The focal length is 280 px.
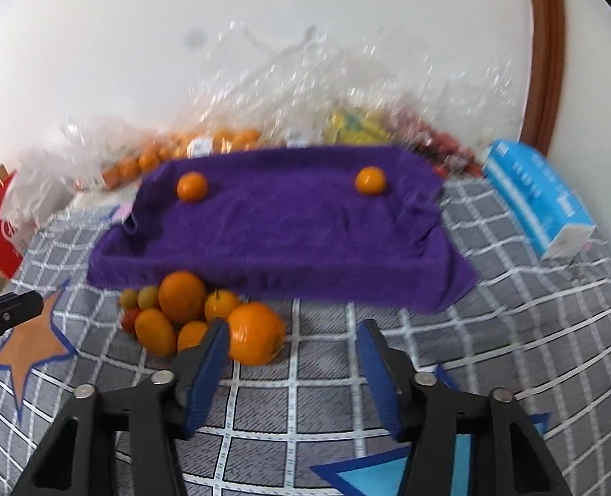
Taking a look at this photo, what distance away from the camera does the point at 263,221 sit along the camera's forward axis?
29.4 centimetres

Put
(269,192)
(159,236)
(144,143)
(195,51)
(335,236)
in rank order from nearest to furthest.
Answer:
1. (335,236)
2. (159,236)
3. (269,192)
4. (195,51)
5. (144,143)

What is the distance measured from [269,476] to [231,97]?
470 millimetres

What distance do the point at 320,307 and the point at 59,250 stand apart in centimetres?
38.6

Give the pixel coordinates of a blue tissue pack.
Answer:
(536, 199)

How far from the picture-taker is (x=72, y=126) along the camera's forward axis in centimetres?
28.3

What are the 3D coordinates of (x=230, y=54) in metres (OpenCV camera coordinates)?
(-0.107, -0.287, 0.329)

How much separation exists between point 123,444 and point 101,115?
1.490 ft

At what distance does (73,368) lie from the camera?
0.17 m

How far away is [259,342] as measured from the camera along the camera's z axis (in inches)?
6.69

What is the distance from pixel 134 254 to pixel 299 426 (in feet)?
0.79

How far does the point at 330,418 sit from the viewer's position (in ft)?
0.50

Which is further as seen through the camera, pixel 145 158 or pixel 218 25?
pixel 145 158

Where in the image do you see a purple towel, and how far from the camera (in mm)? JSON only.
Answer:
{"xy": [288, 235], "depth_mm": 275}

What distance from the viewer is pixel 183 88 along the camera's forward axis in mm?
417

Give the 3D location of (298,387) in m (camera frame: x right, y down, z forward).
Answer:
(-0.004, 0.094, 0.171)

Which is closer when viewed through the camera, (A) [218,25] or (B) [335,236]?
(B) [335,236]

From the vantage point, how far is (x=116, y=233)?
0.833ft

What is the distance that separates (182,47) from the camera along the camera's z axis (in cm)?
35.9
